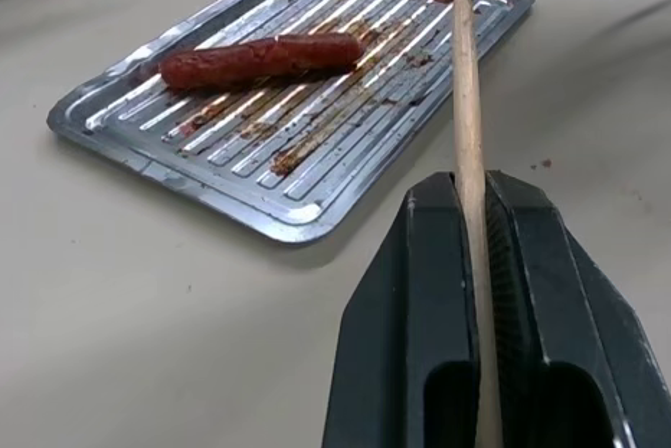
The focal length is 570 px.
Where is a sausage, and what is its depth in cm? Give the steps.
Position in the image: (287, 54)
Edge pixels: (160, 73), (360, 47)
Apparent size = √((360 − 160)² + (73 − 47)²) = 202 px
Actual size ≈ 9.6 cm
Distance = focal length × actual size / apparent size = 570 × 9.6 / 202 = 27.1 cm
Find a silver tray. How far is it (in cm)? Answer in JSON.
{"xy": [280, 157], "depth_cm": 24.0}
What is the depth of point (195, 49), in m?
0.269
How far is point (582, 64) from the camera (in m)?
0.314
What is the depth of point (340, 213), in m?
0.211
